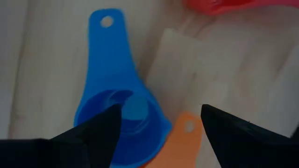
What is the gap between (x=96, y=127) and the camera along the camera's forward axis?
0.07 metres

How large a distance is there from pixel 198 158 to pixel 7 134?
0.775ft

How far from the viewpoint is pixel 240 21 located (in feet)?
0.50

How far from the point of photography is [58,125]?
177mm

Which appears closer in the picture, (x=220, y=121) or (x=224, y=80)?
(x=220, y=121)

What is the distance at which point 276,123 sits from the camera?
0.602 feet

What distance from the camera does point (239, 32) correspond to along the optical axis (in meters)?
0.15

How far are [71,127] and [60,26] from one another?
113 mm

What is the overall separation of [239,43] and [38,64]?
8.39 inches

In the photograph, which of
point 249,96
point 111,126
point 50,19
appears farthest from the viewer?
point 249,96

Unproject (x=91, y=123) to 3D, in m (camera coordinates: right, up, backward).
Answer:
(-0.028, -0.018, -0.071)

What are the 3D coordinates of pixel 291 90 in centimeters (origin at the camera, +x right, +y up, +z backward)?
(16.2, -0.6, -17.2)

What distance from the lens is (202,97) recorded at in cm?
17.2

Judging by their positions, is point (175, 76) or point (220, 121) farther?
point (175, 76)

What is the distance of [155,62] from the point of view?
161mm

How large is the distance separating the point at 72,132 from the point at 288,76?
217 millimetres

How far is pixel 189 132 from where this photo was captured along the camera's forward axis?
13.9 centimetres
